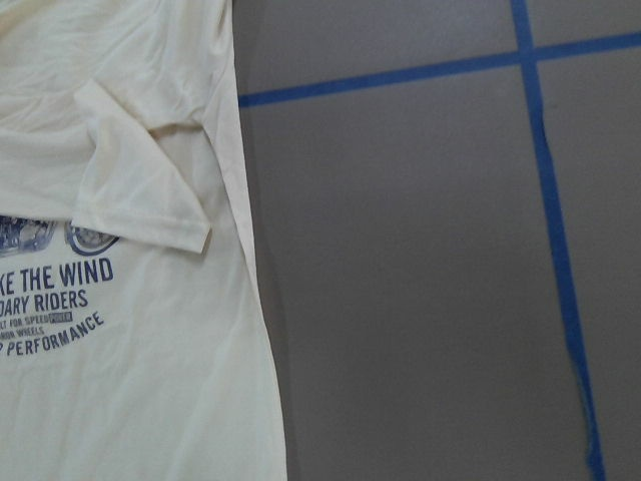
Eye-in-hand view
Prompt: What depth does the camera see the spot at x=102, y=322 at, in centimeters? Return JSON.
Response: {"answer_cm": 33.1}

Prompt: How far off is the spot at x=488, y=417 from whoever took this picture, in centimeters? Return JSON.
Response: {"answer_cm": 27.9}

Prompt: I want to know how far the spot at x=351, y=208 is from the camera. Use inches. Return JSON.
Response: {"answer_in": 12.3}

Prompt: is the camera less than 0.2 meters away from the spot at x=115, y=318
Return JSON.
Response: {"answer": false}

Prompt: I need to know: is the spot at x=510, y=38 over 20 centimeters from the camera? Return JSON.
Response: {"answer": true}

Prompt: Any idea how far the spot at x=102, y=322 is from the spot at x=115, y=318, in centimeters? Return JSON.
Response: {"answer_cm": 1.1}

